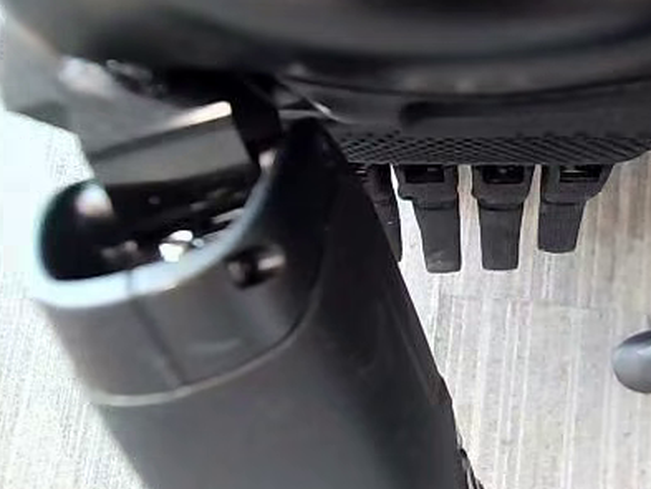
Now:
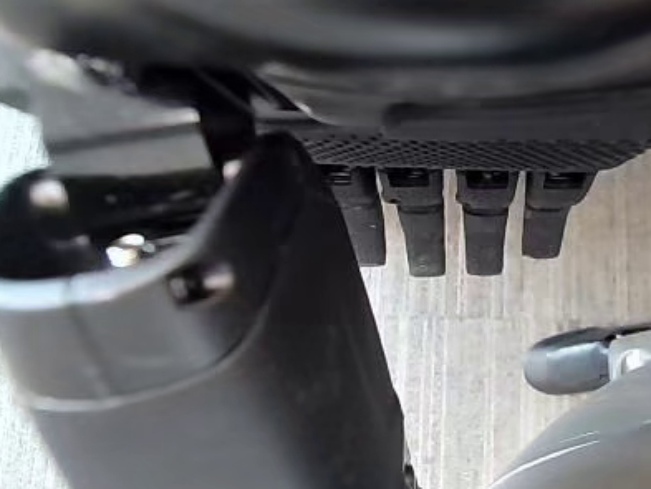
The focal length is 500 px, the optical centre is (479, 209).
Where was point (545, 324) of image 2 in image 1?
[635, 316]
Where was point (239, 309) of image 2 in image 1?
on the gripper
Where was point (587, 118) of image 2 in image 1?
on the gripper
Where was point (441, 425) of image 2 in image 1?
[521, 409]
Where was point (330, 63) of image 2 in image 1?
on the gripper
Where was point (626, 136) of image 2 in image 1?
on the gripper
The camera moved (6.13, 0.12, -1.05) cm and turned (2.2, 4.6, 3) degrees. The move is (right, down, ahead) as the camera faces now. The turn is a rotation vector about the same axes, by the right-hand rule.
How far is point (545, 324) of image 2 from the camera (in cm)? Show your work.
Match in image 1: (635, 316)
Lens distortion: small
With the camera's turn undone = (635, 316) rotated by (-2.2, -4.6, -3) degrees = (599, 326)
Shift in x = 599 − 545 = 54 px
Pixels from centre = 599 − 479 = 120 px
Depth = (focal length × move right − pixels from centre × move ahead) ÷ shift = (500 × 6.13 − 120 × (-1.05)) ÷ 54 = (3065 − (-126)) ÷ 54 = 3191 ÷ 54 = 59.1 cm
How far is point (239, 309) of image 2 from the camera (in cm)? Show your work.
Match in image 1: it moves with the camera, so can't triangulate
Depth ≈ 4.8 cm
